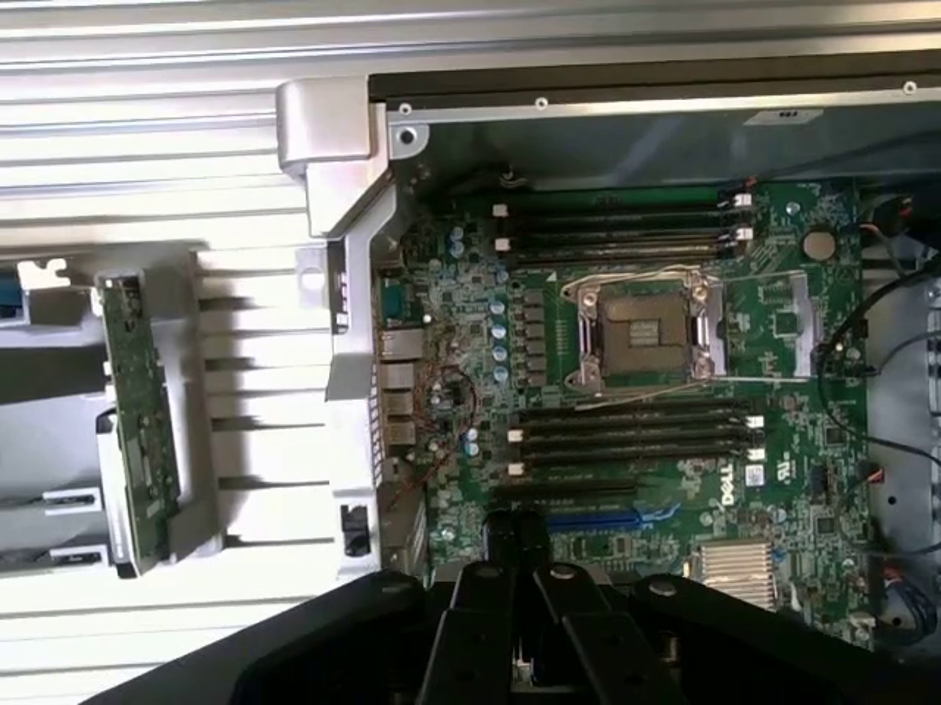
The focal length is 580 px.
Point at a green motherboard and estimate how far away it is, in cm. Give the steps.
Position in the image: (657, 466)
Edge pixels: (416, 427), (824, 414)
Span in the image = √((824 − 416)² + (427 − 414)²) = 408 px
Real span ≈ 26.0 cm
Depth = focal length × real span ÷ span in the image = 580 × 26.0 ÷ 408 = 37.0 cm
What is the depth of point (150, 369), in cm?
33.7
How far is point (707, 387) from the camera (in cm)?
36.4
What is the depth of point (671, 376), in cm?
36.4
